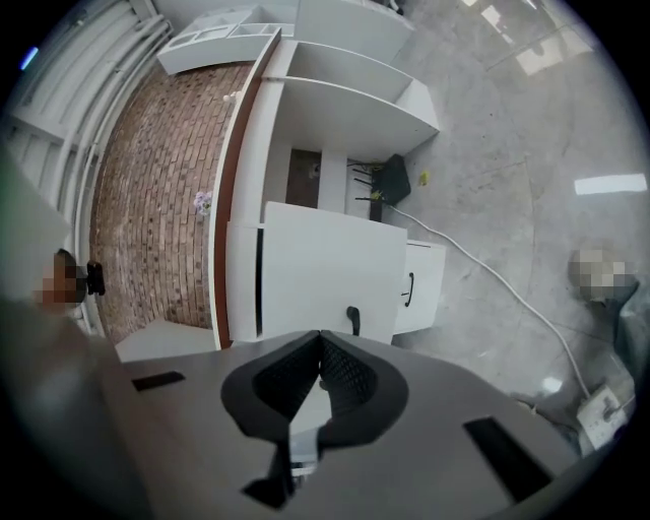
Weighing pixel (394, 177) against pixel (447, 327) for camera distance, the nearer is pixel (447, 327).
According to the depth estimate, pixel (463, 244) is 41.6 cm from the camera.
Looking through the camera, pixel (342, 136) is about 63.0 cm away.
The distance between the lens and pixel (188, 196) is 73.8 cm.
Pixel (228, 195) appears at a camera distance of 31.8 cm.
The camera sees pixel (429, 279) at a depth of 48.2 cm.
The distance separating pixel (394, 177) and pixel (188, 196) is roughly 122.2 cm.
